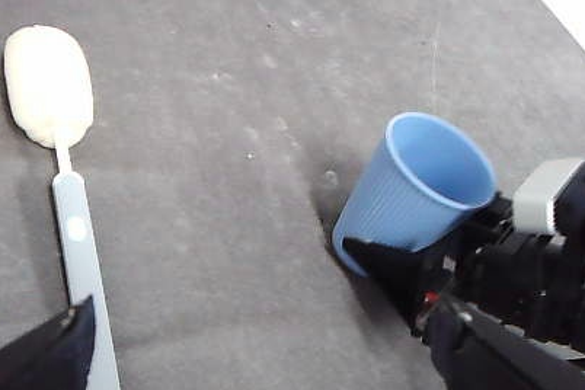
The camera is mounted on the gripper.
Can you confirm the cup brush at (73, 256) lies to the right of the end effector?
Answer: No
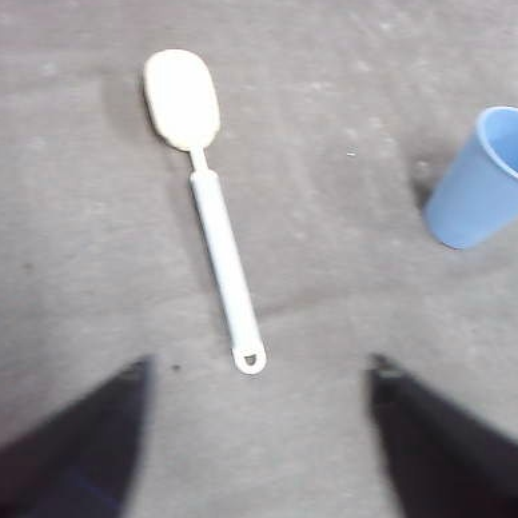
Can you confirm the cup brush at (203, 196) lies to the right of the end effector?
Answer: No
